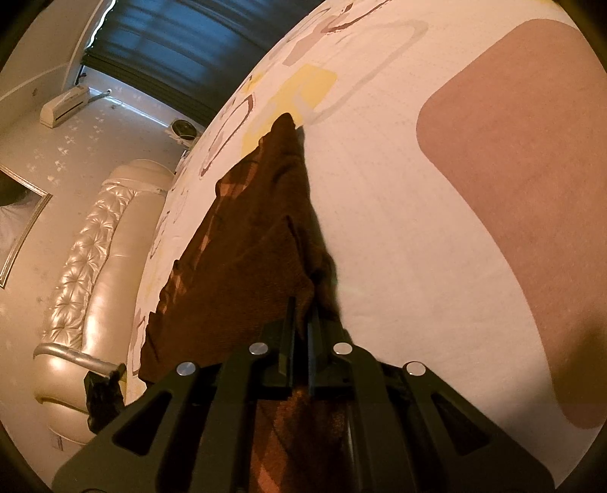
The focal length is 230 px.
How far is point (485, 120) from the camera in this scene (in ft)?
0.248

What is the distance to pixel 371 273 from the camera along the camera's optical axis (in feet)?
0.334

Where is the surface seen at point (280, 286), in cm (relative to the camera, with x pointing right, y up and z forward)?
(-1.4, -2.3, 13.0)

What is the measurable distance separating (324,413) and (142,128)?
10.251ft

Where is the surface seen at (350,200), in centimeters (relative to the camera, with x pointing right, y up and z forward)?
(2.6, 2.6, 12.8)

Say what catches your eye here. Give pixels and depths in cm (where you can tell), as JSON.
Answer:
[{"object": "padded cream headboard", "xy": [95, 266]}, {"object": "sheet", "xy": [398, 228], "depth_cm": 9.9}]

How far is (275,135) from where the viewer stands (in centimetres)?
20.6

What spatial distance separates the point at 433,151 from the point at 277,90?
374 mm

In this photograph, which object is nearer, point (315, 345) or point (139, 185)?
point (315, 345)

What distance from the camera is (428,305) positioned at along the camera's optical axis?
77 mm

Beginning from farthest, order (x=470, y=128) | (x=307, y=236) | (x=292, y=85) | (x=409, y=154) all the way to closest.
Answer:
(x=292, y=85), (x=307, y=236), (x=409, y=154), (x=470, y=128)

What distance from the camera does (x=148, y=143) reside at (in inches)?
77.00

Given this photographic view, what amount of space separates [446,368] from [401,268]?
0.045 m

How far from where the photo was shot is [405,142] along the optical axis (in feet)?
0.366

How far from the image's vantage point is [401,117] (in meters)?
0.120

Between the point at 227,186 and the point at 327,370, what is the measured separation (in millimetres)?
272

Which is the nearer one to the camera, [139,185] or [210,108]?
[139,185]

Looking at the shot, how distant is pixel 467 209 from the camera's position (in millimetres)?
76
